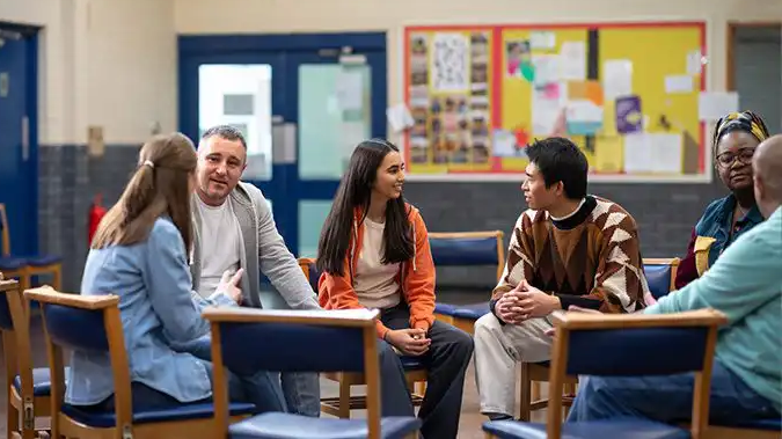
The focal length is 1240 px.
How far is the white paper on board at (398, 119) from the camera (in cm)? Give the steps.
Edges: (394, 104), (404, 130)
Real span: about 22.7 cm
Span in pixels = sqrt((404 - 394)^2 + (130 - 104)^2) = 28 px
Depth = focal length * real span / span in pixels = 1240 * 22.7 / 28 = 1005.3 cm
